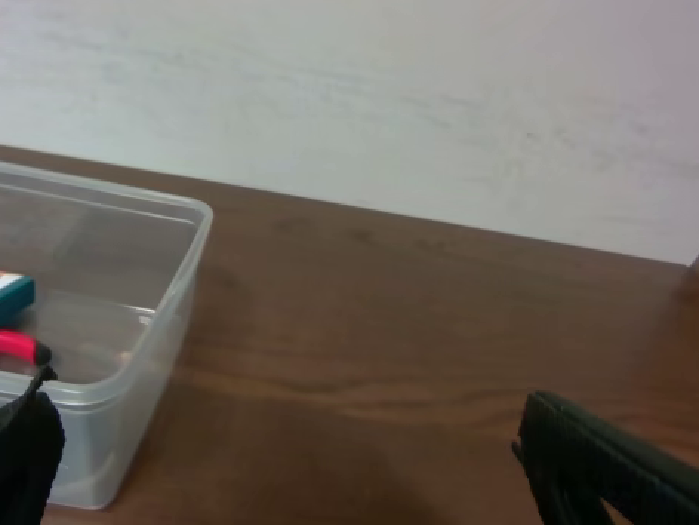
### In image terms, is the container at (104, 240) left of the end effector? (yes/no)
Yes

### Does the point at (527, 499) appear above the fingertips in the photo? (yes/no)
No.

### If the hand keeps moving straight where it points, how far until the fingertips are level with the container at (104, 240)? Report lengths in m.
0.253 metres forward.

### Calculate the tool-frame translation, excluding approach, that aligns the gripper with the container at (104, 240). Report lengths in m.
0.135 metres left, 0.065 metres down.

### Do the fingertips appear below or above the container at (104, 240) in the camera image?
Below.

